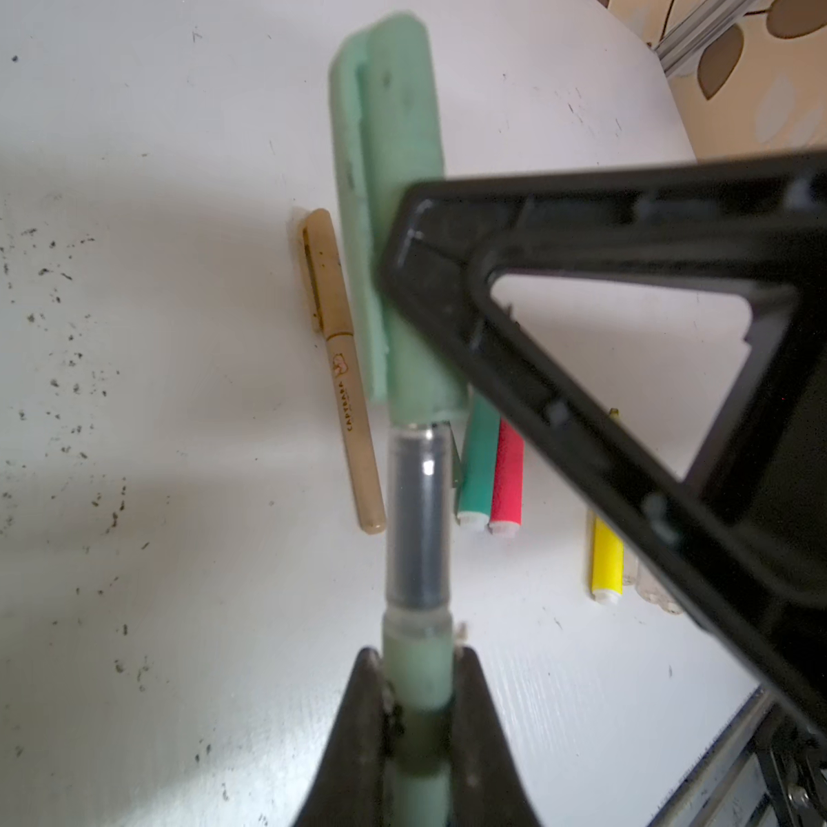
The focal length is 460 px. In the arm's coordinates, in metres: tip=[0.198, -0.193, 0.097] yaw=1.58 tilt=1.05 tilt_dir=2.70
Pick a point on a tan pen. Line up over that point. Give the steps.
Tan pen: at (333, 320)
Where the gripper would land: (268, 657)
Error right in the picture: about 0.006 m
Error up in the picture: about 0.122 m
Picture right, in the arm's axes = (cos(yaw), sin(yaw)) = (cos(1.58), sin(1.58)) = (-0.009, 1.000)
Picture up, in the arm's axes = (-sin(yaw), cos(yaw)) = (-1.000, -0.009)
Move = error right * picture right + error up * picture up = 0.006 * (-0.009, 1.000) + 0.122 * (-1.000, -0.009) = (-0.122, 0.005) m
New position = tip + move = (0.198, -0.193) + (-0.122, 0.005) = (0.076, -0.188) m
Length of the move = sqrt((-0.122)^2 + 0.005^2) = 0.122 m
Lined up to begin with (within 0.02 m)? 0.122 >= 0.02, so no
